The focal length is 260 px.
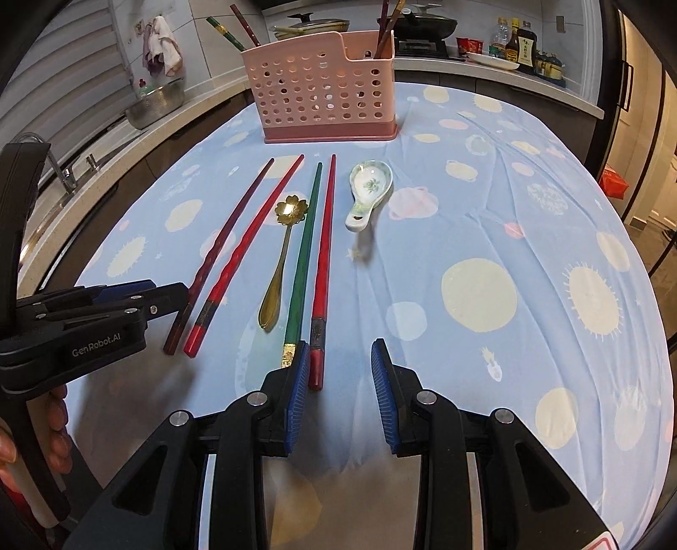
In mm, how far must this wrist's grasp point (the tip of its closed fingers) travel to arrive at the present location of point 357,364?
9

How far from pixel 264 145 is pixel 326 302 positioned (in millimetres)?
284

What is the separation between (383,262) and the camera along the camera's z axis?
170 millimetres

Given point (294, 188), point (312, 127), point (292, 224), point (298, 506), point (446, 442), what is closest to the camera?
point (446, 442)

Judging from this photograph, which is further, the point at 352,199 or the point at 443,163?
the point at 443,163

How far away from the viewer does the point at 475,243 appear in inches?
6.67

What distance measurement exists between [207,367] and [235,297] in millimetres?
51

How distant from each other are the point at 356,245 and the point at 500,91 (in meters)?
0.856

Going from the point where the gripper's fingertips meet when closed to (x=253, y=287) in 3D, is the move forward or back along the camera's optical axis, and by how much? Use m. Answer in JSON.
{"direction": "forward", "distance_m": 0.042}

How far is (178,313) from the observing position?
6.49 inches

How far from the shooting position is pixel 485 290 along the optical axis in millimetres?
147

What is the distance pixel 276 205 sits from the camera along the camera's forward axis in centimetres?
22.4

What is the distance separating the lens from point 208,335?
152 millimetres

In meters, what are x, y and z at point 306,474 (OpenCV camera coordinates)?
(-0.016, 0.089, 0.099)

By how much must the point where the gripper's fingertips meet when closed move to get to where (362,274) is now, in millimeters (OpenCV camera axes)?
(13, -43, 37)

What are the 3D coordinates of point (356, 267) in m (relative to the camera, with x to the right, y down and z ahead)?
(0.010, -0.011, 0.170)

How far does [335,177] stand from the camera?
23.9 centimetres

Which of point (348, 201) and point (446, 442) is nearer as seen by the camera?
point (446, 442)

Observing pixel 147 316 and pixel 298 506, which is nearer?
pixel 298 506

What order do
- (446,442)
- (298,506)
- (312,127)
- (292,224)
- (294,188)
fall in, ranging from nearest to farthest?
(446,442) < (298,506) < (292,224) < (294,188) < (312,127)

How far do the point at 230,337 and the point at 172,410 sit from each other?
0.062 meters

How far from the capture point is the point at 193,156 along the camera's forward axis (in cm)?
36.2

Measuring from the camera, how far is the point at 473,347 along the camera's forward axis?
127 mm

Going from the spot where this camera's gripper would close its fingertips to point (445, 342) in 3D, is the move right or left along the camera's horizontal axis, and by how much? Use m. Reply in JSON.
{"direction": "right", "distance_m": 0.056}

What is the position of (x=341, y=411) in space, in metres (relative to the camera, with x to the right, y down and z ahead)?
(0.001, 0.062, 0.117)

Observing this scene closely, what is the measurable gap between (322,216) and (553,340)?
0.190 meters

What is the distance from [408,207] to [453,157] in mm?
114
